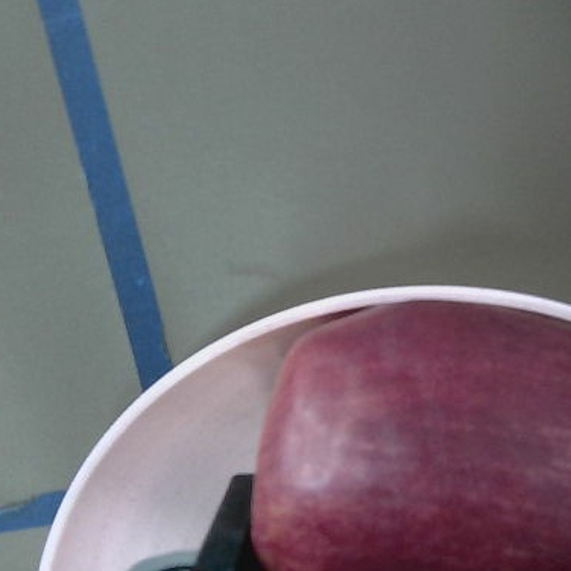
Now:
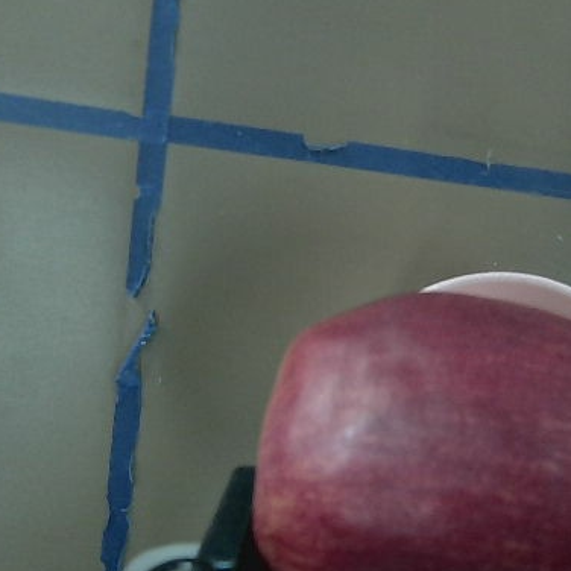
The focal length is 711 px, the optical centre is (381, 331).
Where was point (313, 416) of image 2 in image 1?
moved
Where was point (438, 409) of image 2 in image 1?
moved
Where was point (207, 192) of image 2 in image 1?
out of view
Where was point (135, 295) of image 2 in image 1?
out of view
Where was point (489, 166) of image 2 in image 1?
out of view
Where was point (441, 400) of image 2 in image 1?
moved
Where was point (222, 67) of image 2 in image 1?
out of view
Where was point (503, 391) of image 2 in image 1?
moved
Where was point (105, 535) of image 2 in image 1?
out of view
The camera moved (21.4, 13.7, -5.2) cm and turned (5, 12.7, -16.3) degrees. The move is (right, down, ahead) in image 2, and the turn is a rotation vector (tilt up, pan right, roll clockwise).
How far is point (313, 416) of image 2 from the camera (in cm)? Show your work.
Same point in image 1: it moved, so can't triangulate
Depth by eye ≈ 12.6 cm
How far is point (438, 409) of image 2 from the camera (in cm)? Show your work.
Same point in image 1: it moved, so can't triangulate
Depth by eye ≈ 12.2 cm
